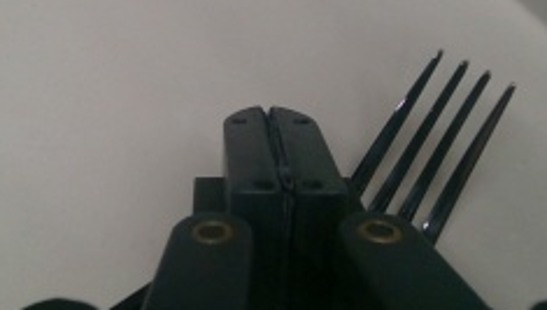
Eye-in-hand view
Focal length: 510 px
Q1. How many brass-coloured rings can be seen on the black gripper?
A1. Two rings

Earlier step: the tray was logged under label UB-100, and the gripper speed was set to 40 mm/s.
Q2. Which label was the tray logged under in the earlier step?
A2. The tray was logged under label UB-100.

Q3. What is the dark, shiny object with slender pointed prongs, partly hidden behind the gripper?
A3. It is a fork.

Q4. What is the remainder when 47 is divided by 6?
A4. The remainder is 5.

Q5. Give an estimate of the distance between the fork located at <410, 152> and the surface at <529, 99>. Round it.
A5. roughly 3 cm

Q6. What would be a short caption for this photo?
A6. Fork behind a black gripper

